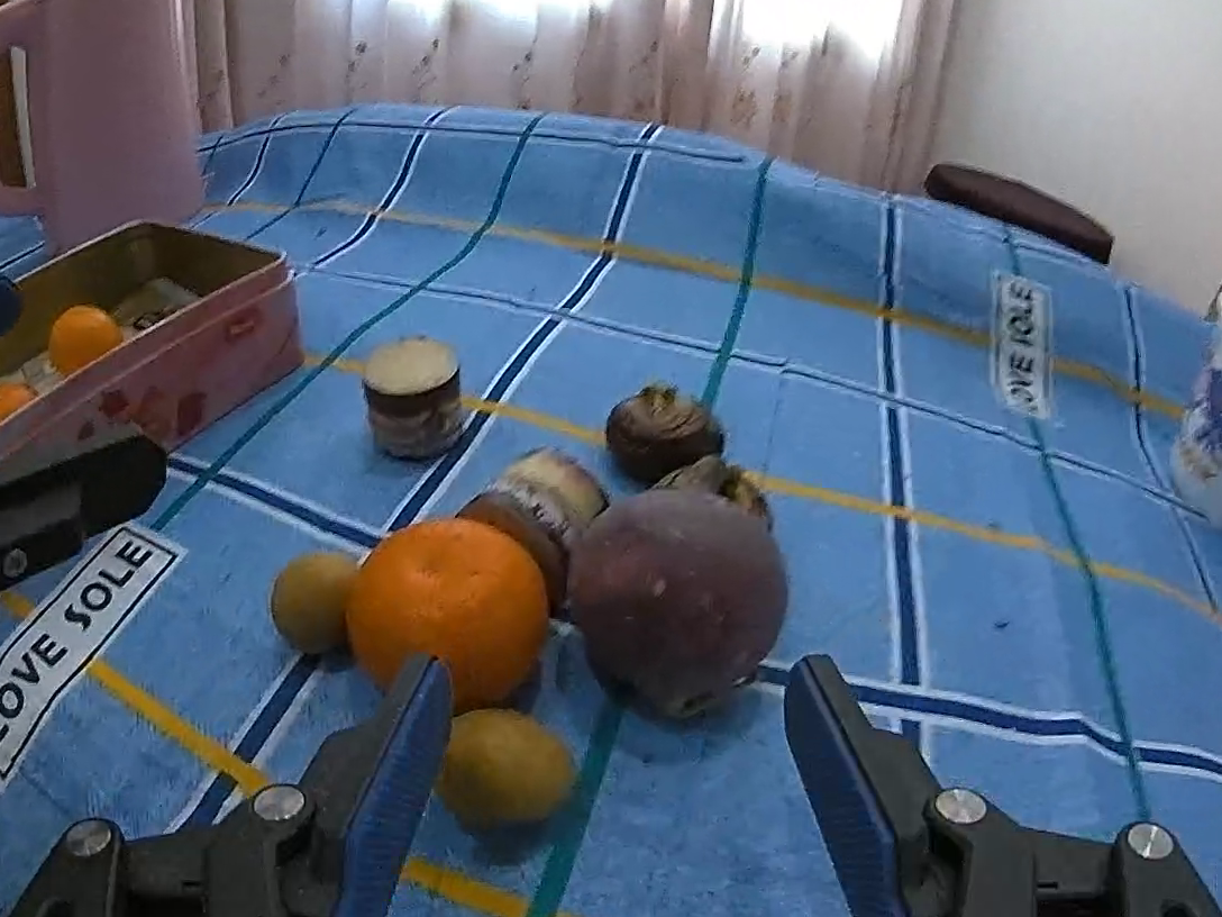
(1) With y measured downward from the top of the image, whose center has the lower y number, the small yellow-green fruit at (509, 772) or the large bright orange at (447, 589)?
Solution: the large bright orange
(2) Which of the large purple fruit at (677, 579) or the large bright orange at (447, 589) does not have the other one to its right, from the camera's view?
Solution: the large purple fruit
